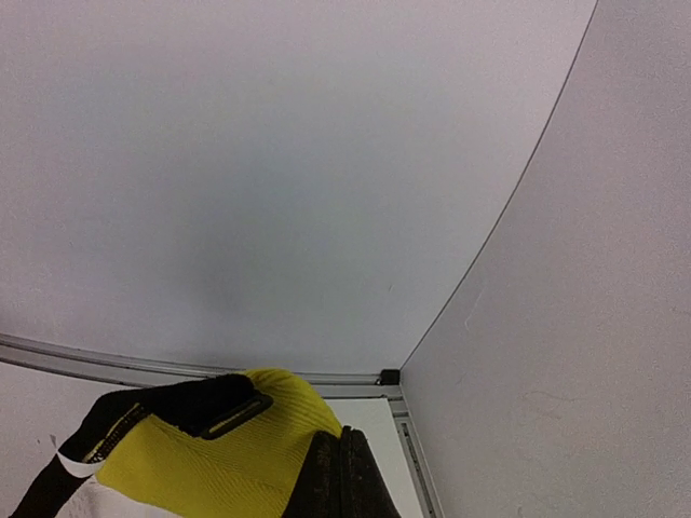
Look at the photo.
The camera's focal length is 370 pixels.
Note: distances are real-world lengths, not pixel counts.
Query: So how far is point 615,148 from point 66,185? Roughly is fine.
Result: 21 in
Query: So how far is point 543,439 from point 181,309? Roughly is fine.
Result: 17 in
Query: So how far is point 520,243 from point 496,275? Roughly is fine.
Result: 2 in
Query: Given point 58,191 and point 520,243, return the one farther from the camera.
Result: point 520,243
Query: Guess how far point 66,185 is from the lens. Roughly is fine.
Result: 12 in
Query: Tell me how much more distant point 181,309 is than point 615,148. Roughly is fine.
Result: 6 in
